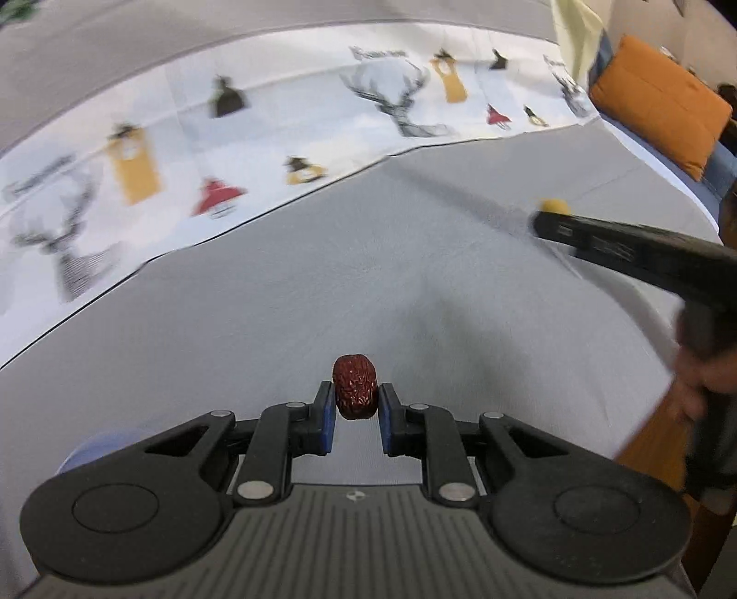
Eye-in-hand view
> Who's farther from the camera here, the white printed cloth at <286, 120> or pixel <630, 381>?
The white printed cloth at <286, 120>.
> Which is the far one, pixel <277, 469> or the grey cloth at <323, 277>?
The grey cloth at <323, 277>.
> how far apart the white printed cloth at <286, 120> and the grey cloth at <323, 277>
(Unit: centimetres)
28.6 cm.
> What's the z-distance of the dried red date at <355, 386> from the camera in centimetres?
13.7 cm.
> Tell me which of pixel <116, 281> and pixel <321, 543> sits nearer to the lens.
Pixel <321, 543>.
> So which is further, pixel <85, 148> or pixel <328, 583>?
Pixel <85, 148>.
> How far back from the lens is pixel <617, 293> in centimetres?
33.6 cm.
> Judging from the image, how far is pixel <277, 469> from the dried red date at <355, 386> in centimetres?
7.1 cm.
